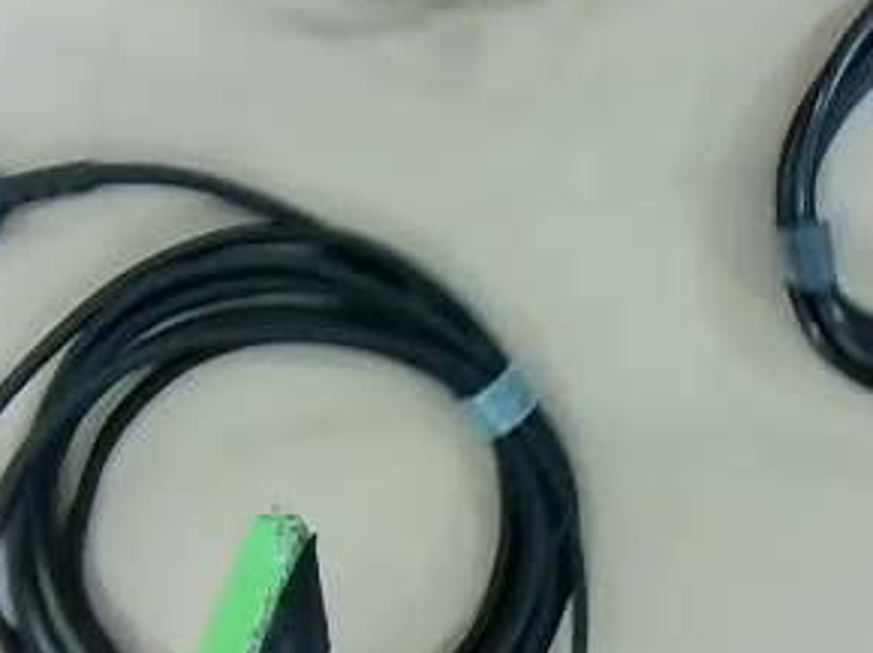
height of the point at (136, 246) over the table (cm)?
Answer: Approximately 0.0 centimetres
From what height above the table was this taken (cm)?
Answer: Approximately 24.3 centimetres
